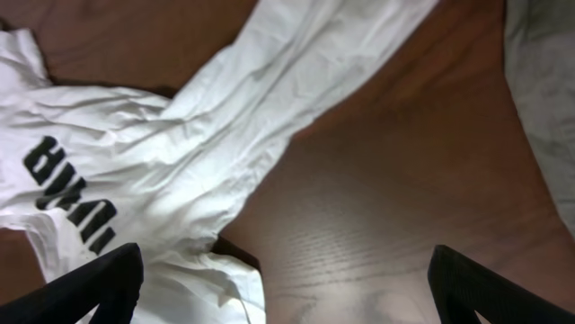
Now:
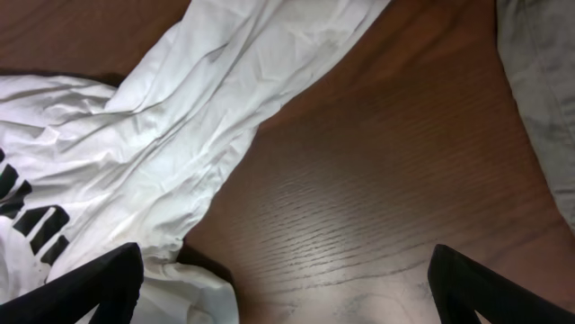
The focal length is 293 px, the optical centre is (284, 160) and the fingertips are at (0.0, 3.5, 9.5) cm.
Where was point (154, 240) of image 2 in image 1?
[192, 233]
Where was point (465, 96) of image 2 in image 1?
[476, 115]
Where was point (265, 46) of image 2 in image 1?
[303, 68]
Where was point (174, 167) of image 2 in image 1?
[216, 169]
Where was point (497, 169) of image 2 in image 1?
[504, 180]
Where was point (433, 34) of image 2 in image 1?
[449, 61]
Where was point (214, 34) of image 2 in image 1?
[258, 56]
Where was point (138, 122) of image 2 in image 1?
[187, 129]
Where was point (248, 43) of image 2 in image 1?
[288, 65]
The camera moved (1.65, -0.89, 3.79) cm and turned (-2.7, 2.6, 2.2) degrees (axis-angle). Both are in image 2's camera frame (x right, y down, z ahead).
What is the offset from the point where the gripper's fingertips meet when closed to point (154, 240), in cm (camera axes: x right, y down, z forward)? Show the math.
In image 1: (192, 233)
Lens distortion: small
With the camera's turn undone = (192, 233) rotated by (2.7, -2.6, -2.2) degrees = (181, 223)
Parallax in x = 181 - 154 = 27 px
Pixels from centre = 181 - 284 = -103 px
Depth = (focal length * move right - pixels from centre * move ahead) / parallax = (293 * 1.65 - (-103) * 3.79) / 27 = (483.45 - (-390.37)) / 27 = 873.82 / 27 = 32.4 cm
Right of the camera = (x - centre x) * depth / focal length = (154 - 284) * 32.4 / 293 = -14.4 cm
Down from the camera = (y - centre y) * depth / focal length = (240 - 160) * 32.4 / 293 = 8.8 cm
From the fingertips = (right, down, depth) - fingertips = (-14.4, 8.8, 32.4) - (0.0, 3.5, 9.5) = (-14.4, 5.3, 22.9) cm
Would the fingertips close on that exact spot? no
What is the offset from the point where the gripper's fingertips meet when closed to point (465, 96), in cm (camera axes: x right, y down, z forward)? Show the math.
In image 1: (476, 115)
Lens distortion: small
With the camera's turn undone = (476, 115) rotated by (2.7, -2.6, -2.2) degrees = (457, 95)
Parallax in x = 457 - 465 = -8 px, too small to triangulate
Depth by eye: about 22.2 cm
Right of the camera: about 13.9 cm
Down from the camera: about -4.9 cm
From the fingertips = (right, down, depth) - fingertips = (13.9, -4.9, 22.2) - (0.0, 3.5, 9.5) = (13.9, -8.4, 12.7) cm
Would the fingertips close on that exact spot? no
